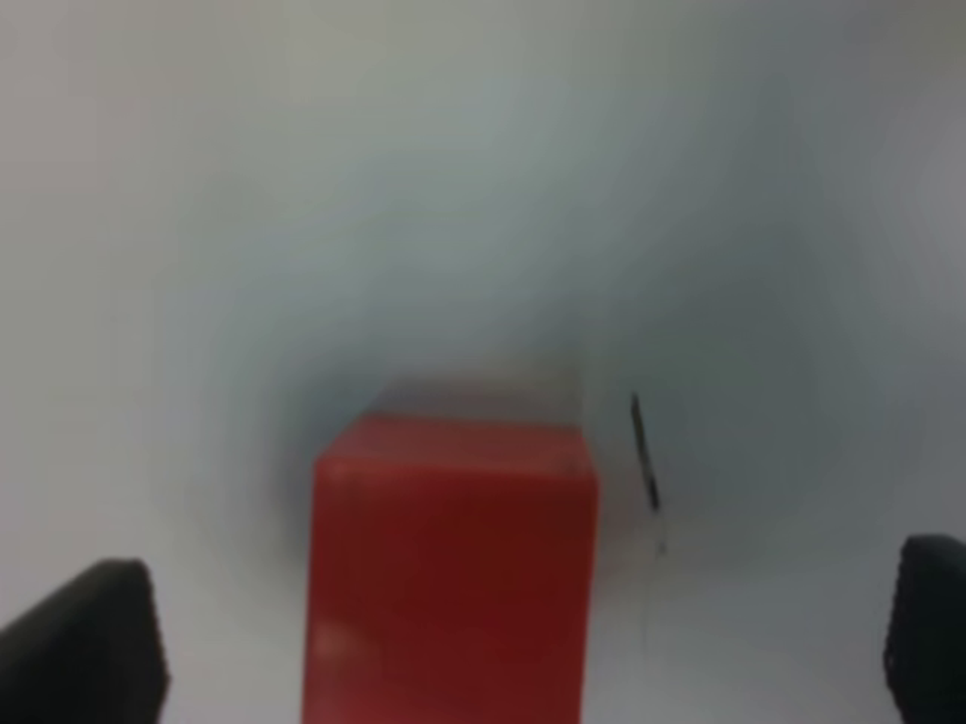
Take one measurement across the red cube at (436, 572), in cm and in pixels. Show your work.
Physical size: about 3.8 cm
Edges: (310, 567), (591, 580)
Size in pixels = sqrt((591 - 310)^2 + (580 - 567)^2) = 281 px
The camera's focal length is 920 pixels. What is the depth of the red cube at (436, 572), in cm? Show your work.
Distance = focal length * physical size / size in pixels = 920 * 3.8 / 281 = 12.4 cm
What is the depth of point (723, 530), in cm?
16.6
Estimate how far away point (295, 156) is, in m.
0.16
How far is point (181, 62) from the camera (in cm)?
16.3
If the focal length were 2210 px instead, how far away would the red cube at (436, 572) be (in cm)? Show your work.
Distance = focal length * physical size / size in pixels = 2210 * 3.8 / 281 = 29.9 cm
